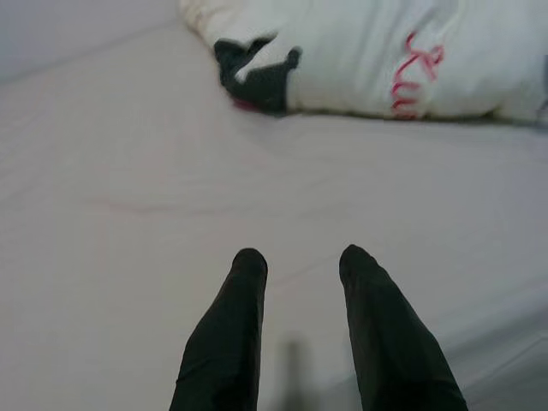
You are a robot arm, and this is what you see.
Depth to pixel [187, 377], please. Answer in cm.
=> Around 6.2cm
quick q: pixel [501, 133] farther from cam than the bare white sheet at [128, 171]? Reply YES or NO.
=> NO
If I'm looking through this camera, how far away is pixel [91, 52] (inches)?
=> Around 31.4in
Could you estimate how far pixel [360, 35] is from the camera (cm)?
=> Around 29.7cm
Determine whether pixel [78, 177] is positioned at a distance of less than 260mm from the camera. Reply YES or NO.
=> NO
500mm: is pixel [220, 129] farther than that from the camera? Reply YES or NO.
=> NO
